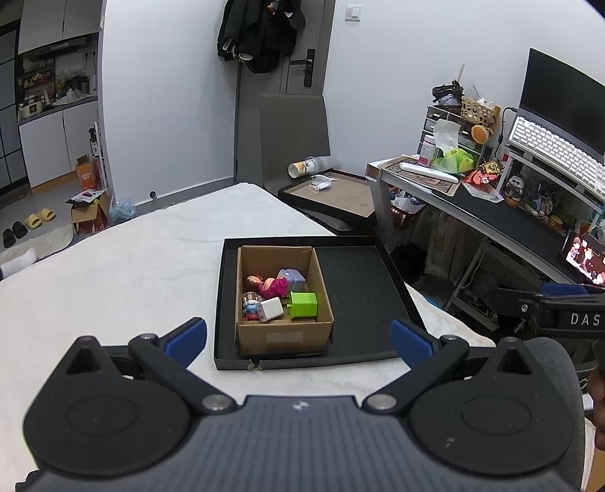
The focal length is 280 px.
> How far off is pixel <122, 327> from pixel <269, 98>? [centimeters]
100.7
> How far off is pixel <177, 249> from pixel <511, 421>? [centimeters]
78.1
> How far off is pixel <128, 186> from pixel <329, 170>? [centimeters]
128.9
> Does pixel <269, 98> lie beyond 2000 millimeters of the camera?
Nope
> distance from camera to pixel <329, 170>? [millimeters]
1325
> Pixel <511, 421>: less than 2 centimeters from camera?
Nope
